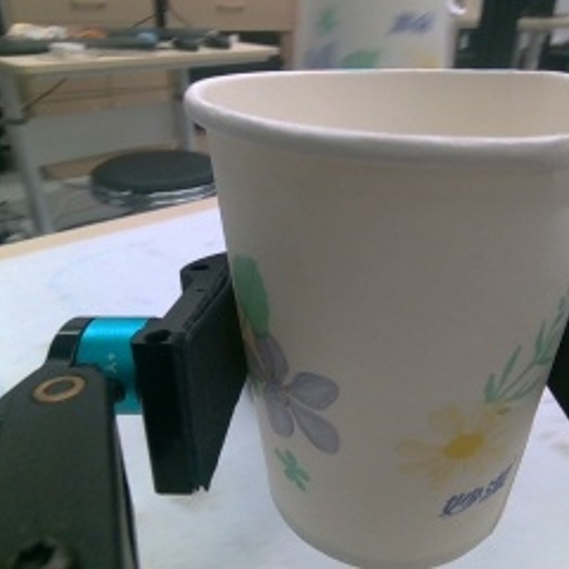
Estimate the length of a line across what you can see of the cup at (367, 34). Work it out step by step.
Actual span ≈ 5.9 cm
Opposite edges: (295, 34), (454, 34)
Span in the image = 454 - 295 = 159 px
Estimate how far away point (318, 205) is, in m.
0.060
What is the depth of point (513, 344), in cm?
7.1
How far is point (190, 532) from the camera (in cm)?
19.0
